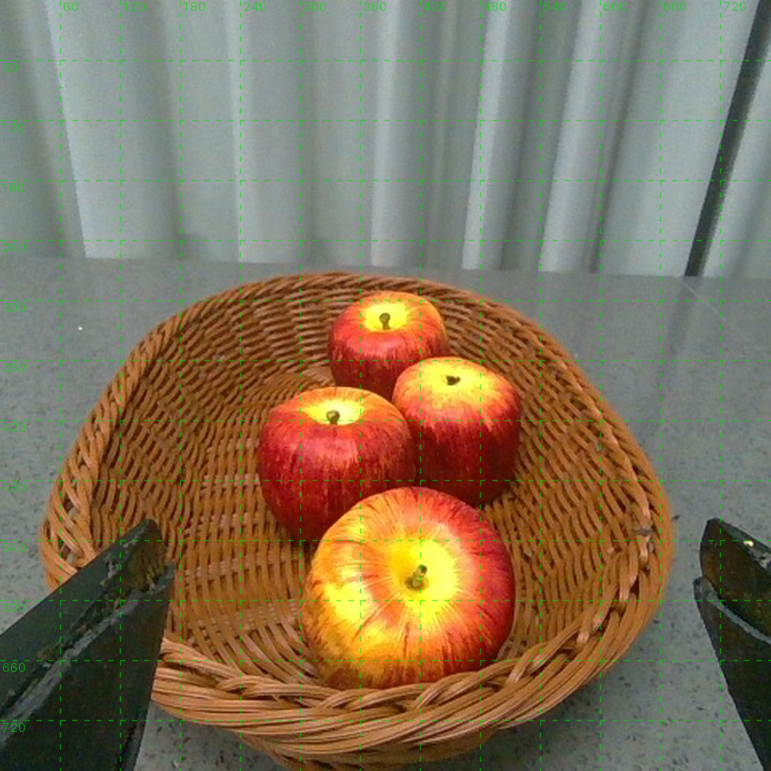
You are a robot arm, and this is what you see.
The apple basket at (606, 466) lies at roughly 0.274 m from the camera.
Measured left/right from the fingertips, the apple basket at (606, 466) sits 0.095 m right.
